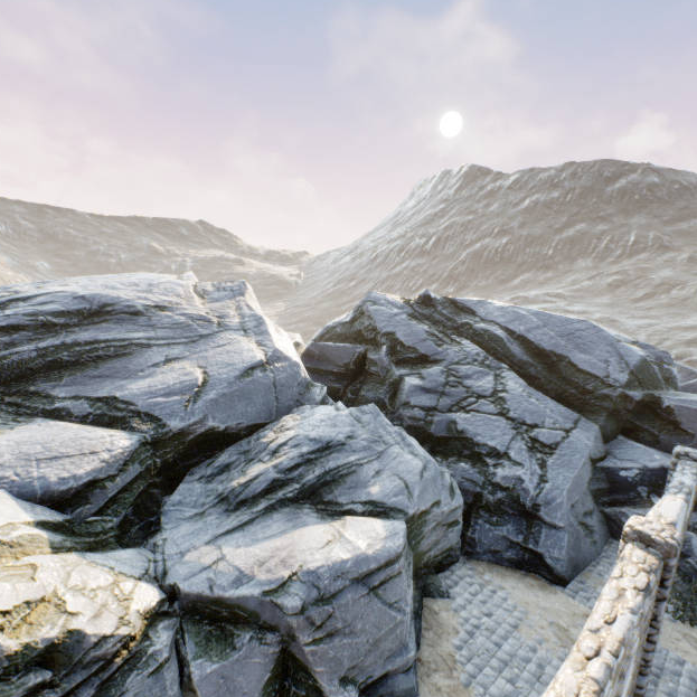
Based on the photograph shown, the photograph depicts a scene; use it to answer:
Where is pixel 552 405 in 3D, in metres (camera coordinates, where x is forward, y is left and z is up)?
(11.94, -6.81, -1.93)

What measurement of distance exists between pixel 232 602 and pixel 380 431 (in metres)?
5.48

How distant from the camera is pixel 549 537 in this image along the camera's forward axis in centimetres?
931

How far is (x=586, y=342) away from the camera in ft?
47.8

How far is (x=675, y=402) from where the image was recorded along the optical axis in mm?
11998

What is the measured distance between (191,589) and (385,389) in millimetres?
9448

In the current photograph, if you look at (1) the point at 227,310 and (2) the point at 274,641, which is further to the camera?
(1) the point at 227,310

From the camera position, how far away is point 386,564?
6570 mm

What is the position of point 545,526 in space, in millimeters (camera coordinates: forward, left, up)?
(9395, -5201, -4714)

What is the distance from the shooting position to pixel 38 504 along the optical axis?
6628mm

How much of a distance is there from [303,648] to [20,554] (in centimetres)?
474

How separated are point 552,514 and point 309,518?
6480 mm

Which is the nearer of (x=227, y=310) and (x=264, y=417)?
(x=264, y=417)

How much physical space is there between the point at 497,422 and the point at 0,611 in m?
11.4

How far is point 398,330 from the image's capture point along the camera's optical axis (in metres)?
15.4

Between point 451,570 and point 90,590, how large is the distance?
7.99 metres

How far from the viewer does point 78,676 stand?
16.0 ft

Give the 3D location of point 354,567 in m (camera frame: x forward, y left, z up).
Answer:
(6.32, -0.10, -3.90)

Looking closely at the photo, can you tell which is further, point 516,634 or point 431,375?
point 431,375

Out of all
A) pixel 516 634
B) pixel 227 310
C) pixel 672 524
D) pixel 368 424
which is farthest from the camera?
pixel 227 310

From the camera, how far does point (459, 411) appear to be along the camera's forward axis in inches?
464

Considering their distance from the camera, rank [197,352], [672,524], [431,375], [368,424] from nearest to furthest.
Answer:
[672,524], [368,424], [197,352], [431,375]

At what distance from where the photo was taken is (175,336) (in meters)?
12.5
